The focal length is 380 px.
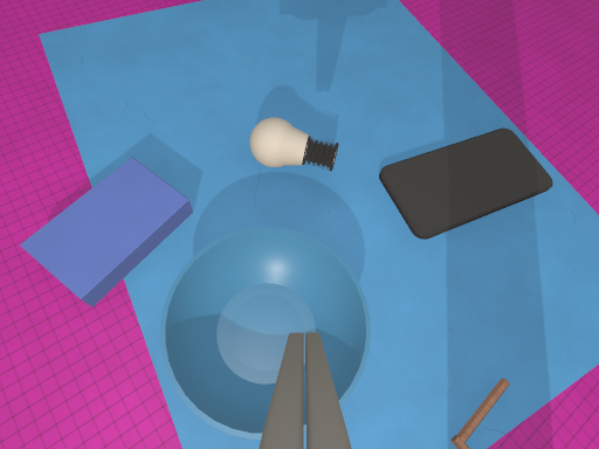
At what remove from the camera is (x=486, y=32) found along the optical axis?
457 millimetres

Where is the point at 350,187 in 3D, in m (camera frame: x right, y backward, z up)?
(0.045, -0.332, 0.033)

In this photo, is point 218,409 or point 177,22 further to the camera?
point 177,22

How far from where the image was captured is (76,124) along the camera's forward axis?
330 millimetres

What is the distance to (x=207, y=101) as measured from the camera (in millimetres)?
359

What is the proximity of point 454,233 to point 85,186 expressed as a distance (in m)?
0.309

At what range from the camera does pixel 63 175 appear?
307 mm

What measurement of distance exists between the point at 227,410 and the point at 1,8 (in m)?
0.453

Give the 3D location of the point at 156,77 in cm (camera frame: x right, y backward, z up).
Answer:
(-13.9, -36.5, 14.3)

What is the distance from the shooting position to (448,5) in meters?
0.474

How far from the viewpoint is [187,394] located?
0.698 ft

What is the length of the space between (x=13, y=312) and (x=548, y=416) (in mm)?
377

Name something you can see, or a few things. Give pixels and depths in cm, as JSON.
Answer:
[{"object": "bowl", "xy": [253, 322], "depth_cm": 26.6}, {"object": "box", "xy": [109, 230], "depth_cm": 26.6}, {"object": "hex key", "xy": [480, 415], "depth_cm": 25.3}, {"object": "phone", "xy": [463, 181], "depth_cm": 33.8}, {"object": "bulb", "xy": [288, 145], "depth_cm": 30.3}]

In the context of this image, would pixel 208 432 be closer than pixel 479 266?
Yes

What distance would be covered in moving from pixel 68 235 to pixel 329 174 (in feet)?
0.683

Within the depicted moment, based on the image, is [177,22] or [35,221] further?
[177,22]

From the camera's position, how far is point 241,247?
0.266 meters

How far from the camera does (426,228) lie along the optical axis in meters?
0.312
